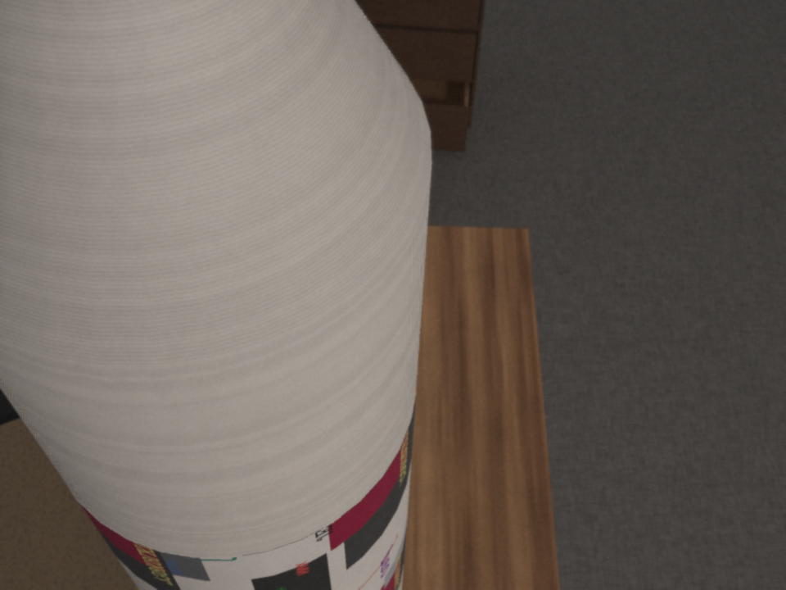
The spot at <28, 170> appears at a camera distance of 112 mm.
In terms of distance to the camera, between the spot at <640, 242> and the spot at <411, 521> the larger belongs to the spot at <640, 242>.
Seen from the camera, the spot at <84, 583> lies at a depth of 331 mm.
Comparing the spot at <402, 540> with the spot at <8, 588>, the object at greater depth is the spot at <8, 588>.
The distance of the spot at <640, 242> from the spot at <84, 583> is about 1479 mm.
